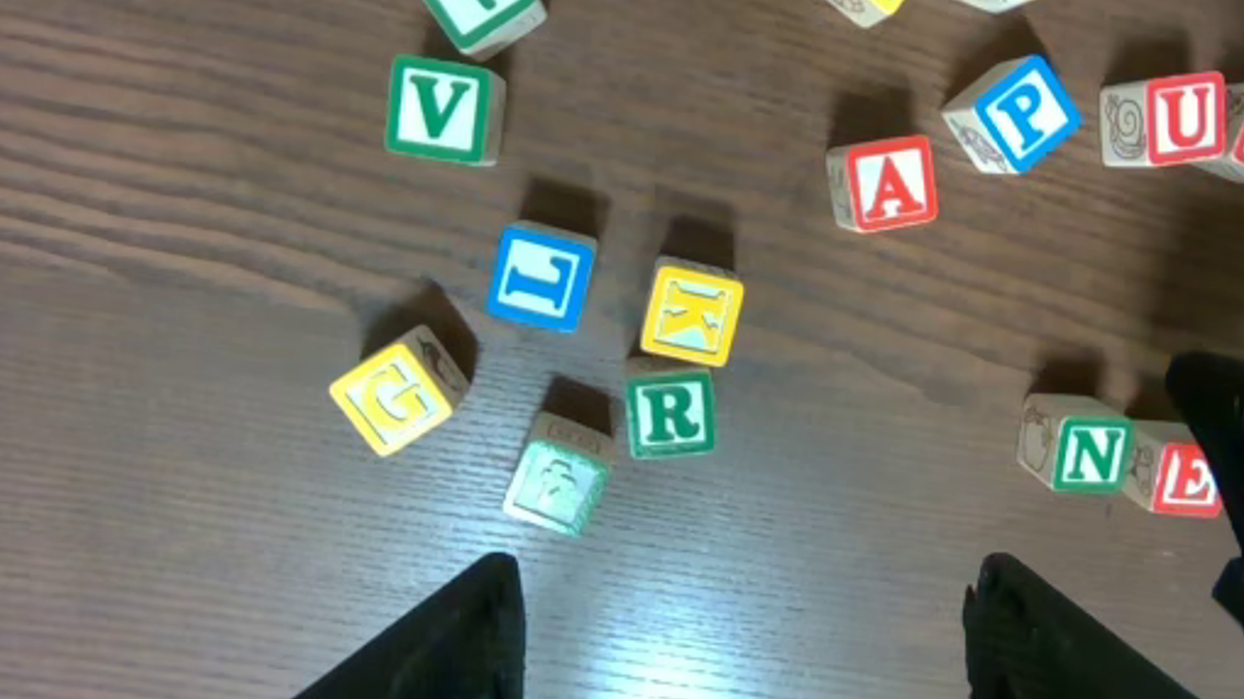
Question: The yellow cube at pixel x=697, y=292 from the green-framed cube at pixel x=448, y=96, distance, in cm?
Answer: 10 cm

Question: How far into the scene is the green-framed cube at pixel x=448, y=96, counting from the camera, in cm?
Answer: 25 cm

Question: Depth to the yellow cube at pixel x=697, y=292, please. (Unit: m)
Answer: 0.27 m

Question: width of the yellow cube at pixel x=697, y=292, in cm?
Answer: 3 cm

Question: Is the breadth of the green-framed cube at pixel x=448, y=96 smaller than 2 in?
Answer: yes

